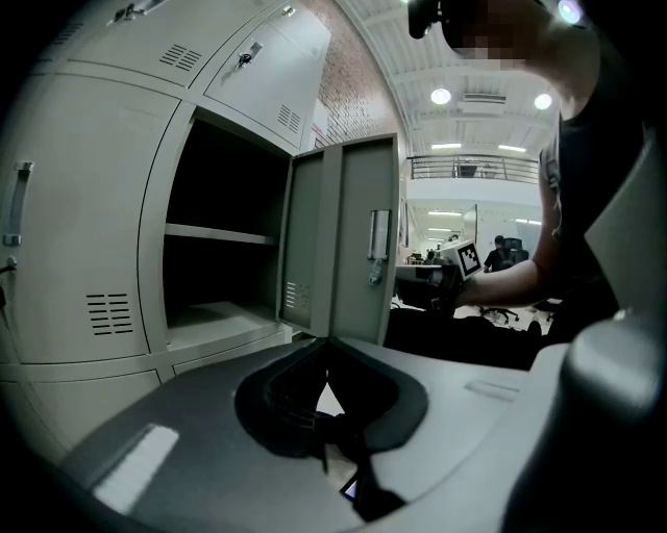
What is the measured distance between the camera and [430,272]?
0.812 ft

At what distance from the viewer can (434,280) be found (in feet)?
0.813

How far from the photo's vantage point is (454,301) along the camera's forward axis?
0.870 feet

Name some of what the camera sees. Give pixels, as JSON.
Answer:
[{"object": "shelf", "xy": [219, 234]}]

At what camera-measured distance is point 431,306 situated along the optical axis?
26.5 cm

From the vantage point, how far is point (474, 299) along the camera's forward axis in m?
0.257

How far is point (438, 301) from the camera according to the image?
0.851 ft

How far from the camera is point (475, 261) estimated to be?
0.235 meters
